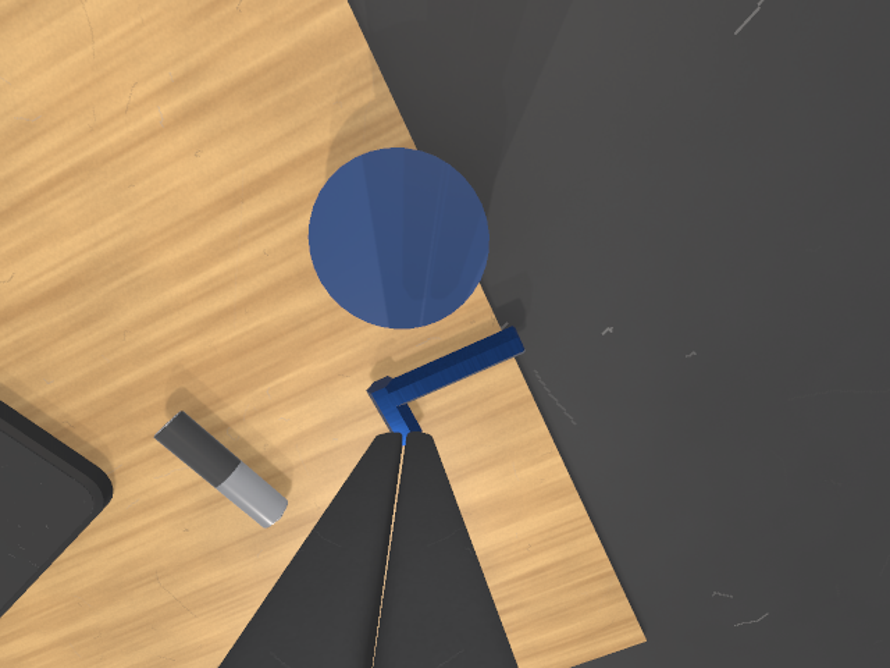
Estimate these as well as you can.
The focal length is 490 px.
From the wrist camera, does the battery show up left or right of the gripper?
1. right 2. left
2.
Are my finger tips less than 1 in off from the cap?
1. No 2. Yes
1.
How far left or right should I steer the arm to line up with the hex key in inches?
Right 0.3 in
